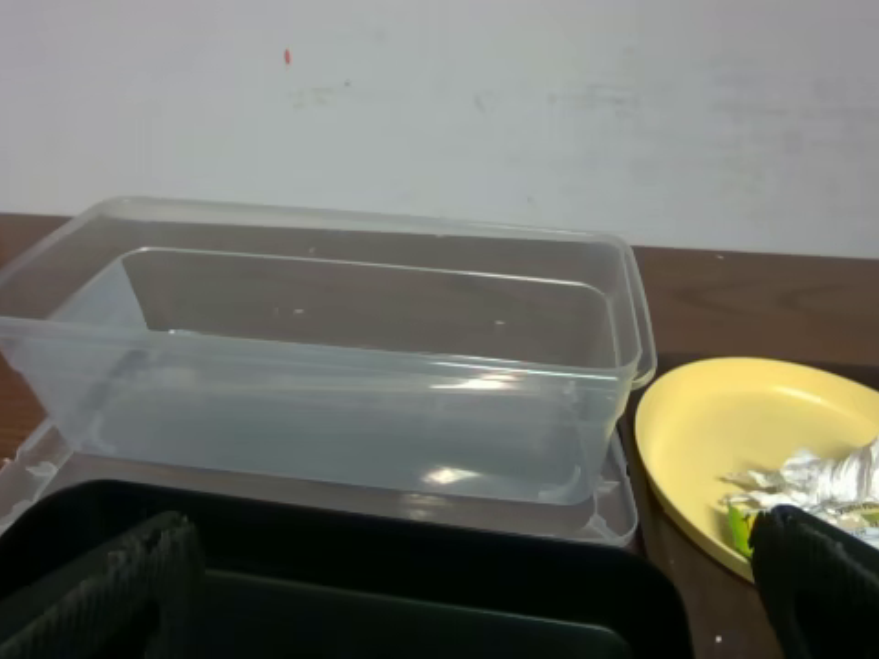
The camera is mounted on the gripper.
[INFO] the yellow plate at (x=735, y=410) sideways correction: 167 millimeters right
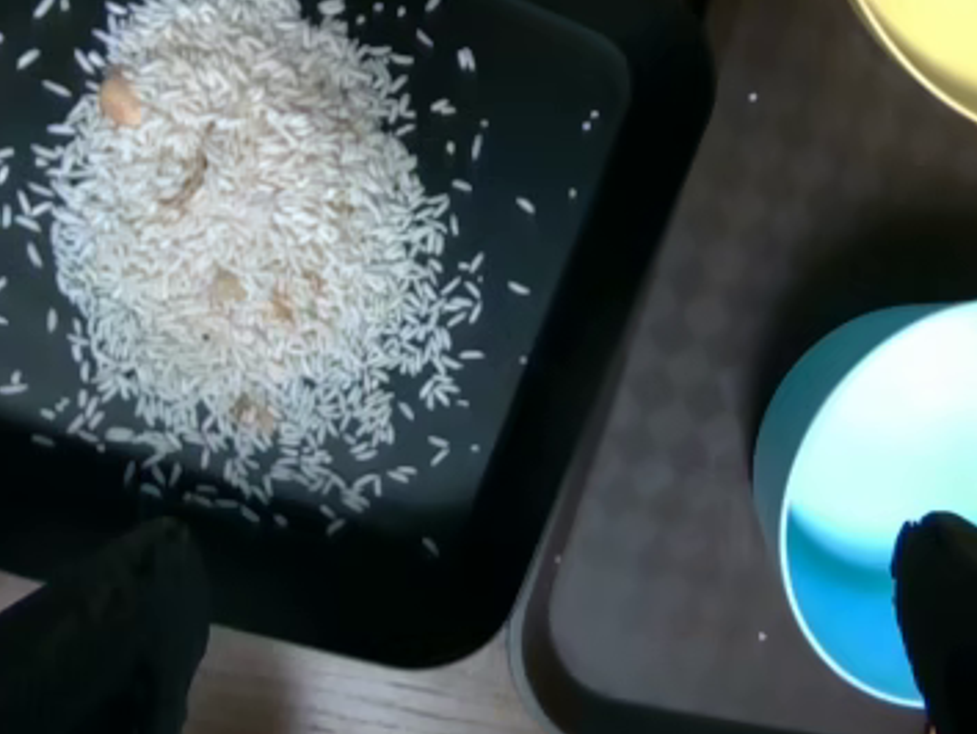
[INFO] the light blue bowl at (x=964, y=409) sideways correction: 140 millimeters right
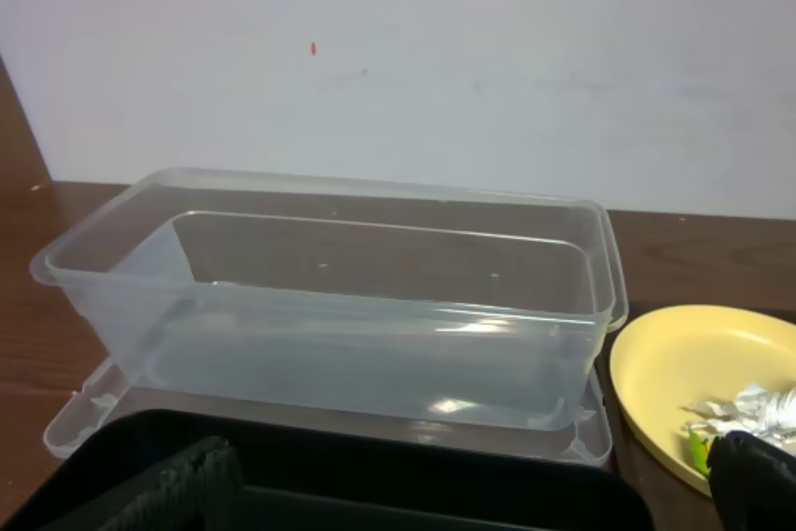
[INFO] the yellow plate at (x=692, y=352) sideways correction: 163 millimeters right
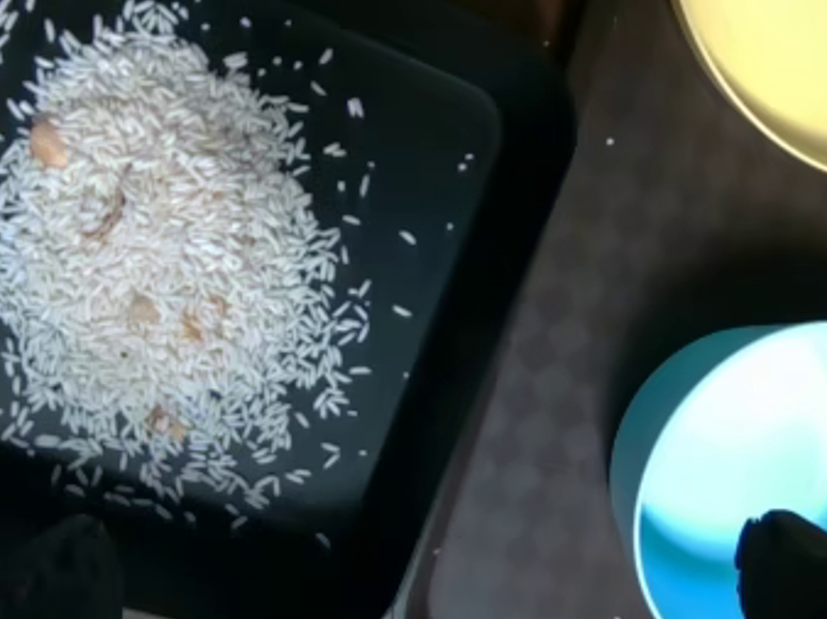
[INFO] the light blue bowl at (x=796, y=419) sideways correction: 139 millimeters right
